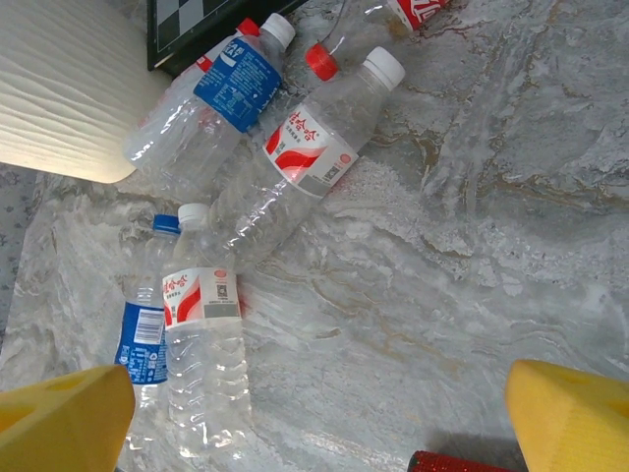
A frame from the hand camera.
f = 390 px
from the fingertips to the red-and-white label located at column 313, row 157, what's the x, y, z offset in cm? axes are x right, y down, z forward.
[-0.3, -9.6, 20.2]
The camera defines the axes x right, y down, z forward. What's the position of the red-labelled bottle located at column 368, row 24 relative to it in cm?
[4.9, -19.9, 35.7]
